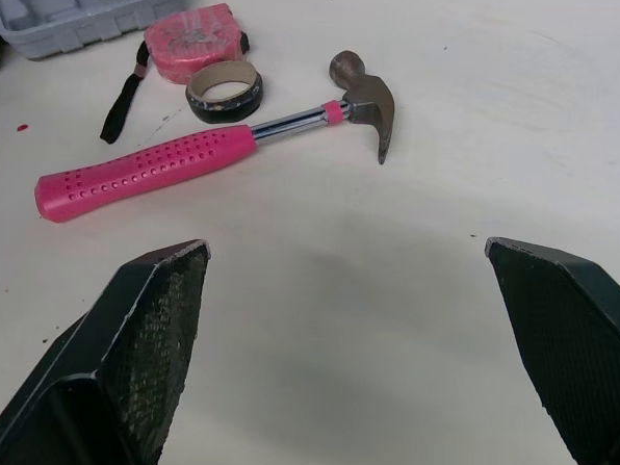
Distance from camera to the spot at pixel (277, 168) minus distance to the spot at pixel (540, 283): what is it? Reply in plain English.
5.0 inches farther.
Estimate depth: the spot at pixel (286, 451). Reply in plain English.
4.8 inches or so.
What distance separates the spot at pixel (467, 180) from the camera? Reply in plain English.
Around 7.7 inches.
